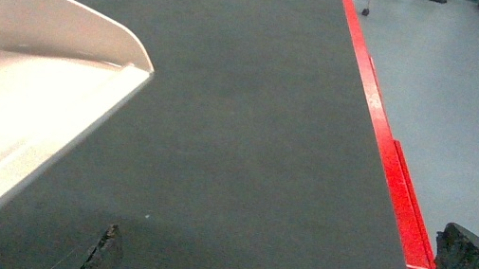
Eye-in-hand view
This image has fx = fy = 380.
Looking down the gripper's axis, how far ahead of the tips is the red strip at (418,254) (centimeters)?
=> 23.3
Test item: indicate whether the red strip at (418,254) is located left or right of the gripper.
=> right
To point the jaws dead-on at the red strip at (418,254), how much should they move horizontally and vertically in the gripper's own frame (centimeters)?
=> right: 18.9 / down: 25.6
